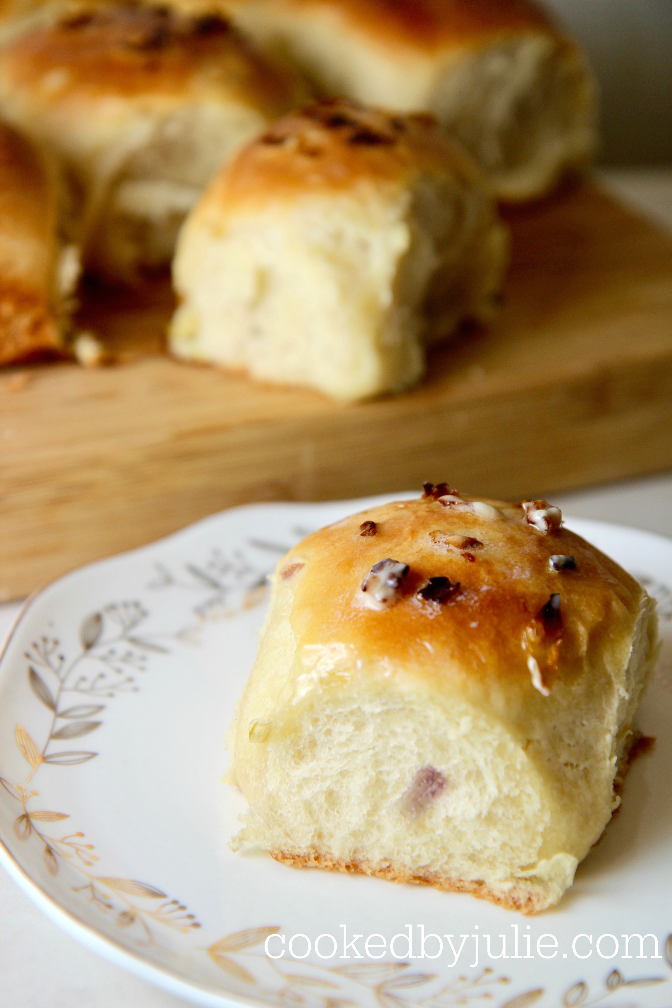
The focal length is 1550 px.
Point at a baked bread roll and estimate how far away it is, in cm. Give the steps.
Location: (444, 699)
Opposite edges: (236, 847), (614, 563)
Apparent size = sqrt((614 - 236)**2 + (847 - 563)**2) = 473 px
Physical size ~ 7.6 cm
Distance from the camera = focal length * physical size / apparent size = 1550 * 7.6 / 473 = 24.9 cm
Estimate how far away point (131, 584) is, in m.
0.317
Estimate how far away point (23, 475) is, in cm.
34.8
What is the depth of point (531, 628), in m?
0.246
